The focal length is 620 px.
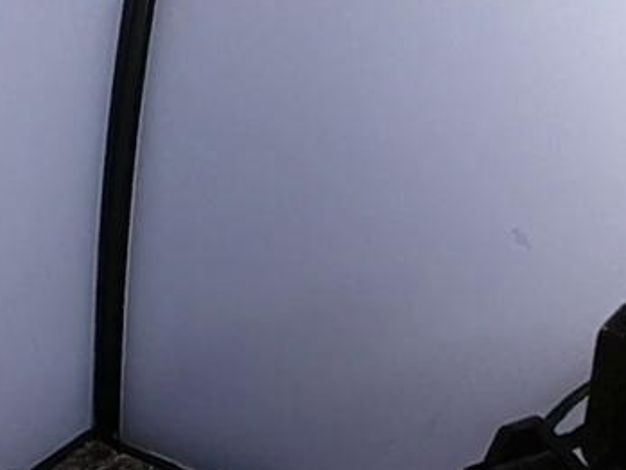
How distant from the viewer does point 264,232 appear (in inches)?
29.12

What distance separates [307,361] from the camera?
2.450 feet

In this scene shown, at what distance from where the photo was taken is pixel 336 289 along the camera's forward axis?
2.357ft

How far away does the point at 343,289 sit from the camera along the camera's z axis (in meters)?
0.72

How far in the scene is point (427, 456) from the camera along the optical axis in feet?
2.33

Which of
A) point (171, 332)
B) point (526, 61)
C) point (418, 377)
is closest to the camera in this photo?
point (526, 61)

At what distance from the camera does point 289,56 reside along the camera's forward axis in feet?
2.27

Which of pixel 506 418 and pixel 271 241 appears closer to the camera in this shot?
pixel 506 418

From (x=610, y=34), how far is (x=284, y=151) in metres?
0.39

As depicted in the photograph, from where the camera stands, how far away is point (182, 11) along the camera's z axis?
2.398 feet

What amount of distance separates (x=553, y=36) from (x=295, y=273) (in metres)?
0.40

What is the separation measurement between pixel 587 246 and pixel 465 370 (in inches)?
7.77

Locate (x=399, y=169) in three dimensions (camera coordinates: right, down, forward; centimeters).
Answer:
(9.4, -7.2, 67.0)

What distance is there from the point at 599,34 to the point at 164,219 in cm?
56.8

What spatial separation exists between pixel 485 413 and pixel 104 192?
0.56 meters

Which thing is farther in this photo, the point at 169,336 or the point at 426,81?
the point at 169,336

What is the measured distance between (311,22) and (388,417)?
1.555 feet

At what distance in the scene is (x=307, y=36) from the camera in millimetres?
680

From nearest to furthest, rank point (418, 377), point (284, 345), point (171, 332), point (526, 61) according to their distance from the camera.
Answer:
1. point (526, 61)
2. point (418, 377)
3. point (284, 345)
4. point (171, 332)

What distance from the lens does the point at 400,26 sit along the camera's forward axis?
0.64m

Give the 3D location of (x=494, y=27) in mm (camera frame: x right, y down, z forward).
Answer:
(190, -219, 607)

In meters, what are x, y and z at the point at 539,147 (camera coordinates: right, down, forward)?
(0.236, -0.093, 0.612)
